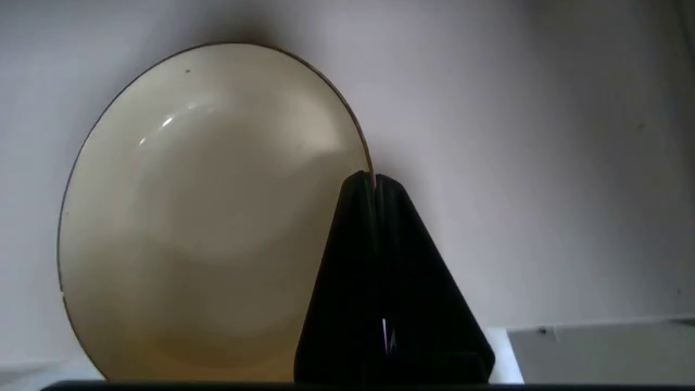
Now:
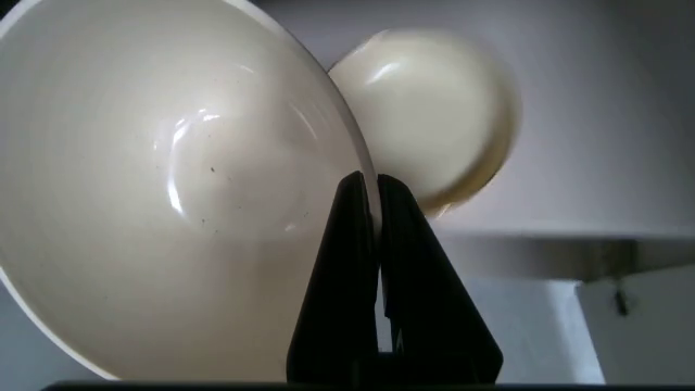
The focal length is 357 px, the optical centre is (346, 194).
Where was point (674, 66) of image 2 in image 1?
[594, 84]
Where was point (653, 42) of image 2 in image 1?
[568, 50]
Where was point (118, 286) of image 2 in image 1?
out of view
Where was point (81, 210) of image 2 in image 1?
out of view
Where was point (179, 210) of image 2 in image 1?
out of view
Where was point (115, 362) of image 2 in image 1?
out of view
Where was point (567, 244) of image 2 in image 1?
hidden
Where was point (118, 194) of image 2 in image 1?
out of view
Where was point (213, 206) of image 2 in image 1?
out of view
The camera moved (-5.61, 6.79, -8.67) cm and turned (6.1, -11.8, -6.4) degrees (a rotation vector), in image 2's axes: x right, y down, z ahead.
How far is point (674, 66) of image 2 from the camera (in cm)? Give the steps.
Same point in image 1: (594, 84)
Lens distortion: small
With the camera's turn undone = (594, 84) rotated by (-6.1, 11.8, 6.4) degrees = (726, 145)
Shift in y = 145 − 66 = 79 px
Pixels from centre = 145 − 194 = -49 px
Depth = (focal length × move down − pixels from centre × move ahead) ÷ shift = (357 × 6.79 − (-49) × (-8.67)) ÷ 79 = (2424.03 − 424.83) ÷ 79 = 1999.2 ÷ 79 = 25.3 cm
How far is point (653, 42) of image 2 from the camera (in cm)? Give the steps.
Same point in image 1: (568, 50)
Lens distortion: small
With the camera's turn undone = (568, 50) rotated by (-6.1, 11.8, 6.4) degrees = (691, 105)
Shift in y = 105 − 42 = 63 px
Pixels from centre = 105 − 194 = -89 px
Depth = (focal length × move down − pixels from centre × move ahead) ÷ shift = (357 × 6.79 − (-89) × (-8.67)) ÷ 63 = (2424.03 − 771.63) ÷ 63 = 1652.4 ÷ 63 = 26.2 cm
